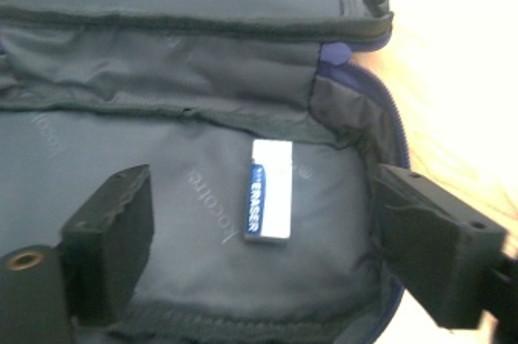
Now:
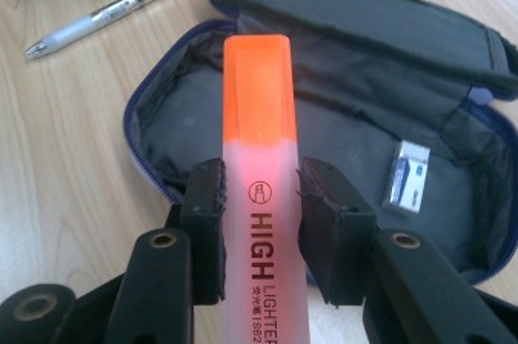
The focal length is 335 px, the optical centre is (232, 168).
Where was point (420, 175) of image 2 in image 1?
[284, 182]
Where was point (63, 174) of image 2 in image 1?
out of view
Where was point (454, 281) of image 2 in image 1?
on the gripper
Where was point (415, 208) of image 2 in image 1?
[285, 231]
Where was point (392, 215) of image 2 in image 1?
[263, 248]
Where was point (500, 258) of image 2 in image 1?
[395, 293]
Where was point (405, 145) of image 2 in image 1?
[257, 144]
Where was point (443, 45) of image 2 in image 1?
out of view
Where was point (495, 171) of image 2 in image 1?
[381, 146]
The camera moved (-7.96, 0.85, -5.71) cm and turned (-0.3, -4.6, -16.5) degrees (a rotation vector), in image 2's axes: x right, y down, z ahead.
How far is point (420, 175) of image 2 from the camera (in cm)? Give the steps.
Match in image 1: (284, 182)
Lens distortion: small
With the camera's turn undone = (284, 182) rotated by (0.3, 4.6, 16.5) degrees = (306, 199)
Shift in x = 306 - 420 = -114 px
Pixels from centre = 306 - 232 = 74 px
Depth = (focal length × move right - pixels from centre × move ahead) / shift = (335 × (-7.96) - 74 × (-5.71)) / (-114) = (-2666.6 - (-422.54)) / (-114) = -2244.06 / (-114) = 19.7 cm
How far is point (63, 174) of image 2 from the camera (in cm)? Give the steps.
Match in image 1: out of view, so can't triangulate
Estimated depth ≈ 20.5 cm
